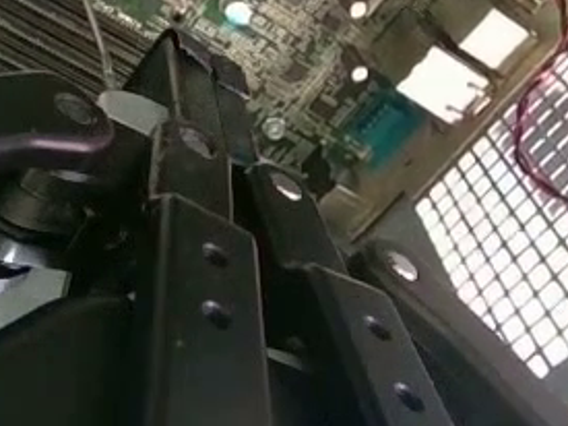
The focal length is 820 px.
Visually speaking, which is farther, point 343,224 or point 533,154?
point 343,224

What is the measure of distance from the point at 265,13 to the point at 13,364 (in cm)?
19.7

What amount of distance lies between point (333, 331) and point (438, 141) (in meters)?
0.177

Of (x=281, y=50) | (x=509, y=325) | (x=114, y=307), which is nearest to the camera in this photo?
(x=114, y=307)

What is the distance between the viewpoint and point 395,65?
0.253 metres

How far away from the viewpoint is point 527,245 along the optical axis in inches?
8.66

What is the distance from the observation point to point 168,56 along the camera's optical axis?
154mm

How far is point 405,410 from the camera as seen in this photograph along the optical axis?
0.291 ft

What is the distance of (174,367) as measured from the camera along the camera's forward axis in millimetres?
76

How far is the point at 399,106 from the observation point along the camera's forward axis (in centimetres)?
27.6

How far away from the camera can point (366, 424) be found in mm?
85

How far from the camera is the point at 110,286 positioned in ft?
0.350

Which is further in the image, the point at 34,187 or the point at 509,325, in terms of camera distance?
the point at 509,325

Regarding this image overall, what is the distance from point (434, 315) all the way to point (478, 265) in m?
0.116

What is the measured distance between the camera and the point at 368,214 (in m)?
0.276

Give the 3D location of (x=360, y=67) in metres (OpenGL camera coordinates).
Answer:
(0.023, 0.046, -0.260)

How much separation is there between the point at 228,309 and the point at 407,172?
189mm

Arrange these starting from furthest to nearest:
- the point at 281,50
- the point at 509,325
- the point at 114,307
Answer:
the point at 281,50, the point at 509,325, the point at 114,307

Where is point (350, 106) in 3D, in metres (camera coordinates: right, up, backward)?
(0.022, 0.036, -0.282)

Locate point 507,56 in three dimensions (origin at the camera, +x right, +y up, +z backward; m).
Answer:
(0.063, 0.045, -0.246)

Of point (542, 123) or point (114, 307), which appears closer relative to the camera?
point (114, 307)

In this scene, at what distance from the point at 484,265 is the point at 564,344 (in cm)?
3.5
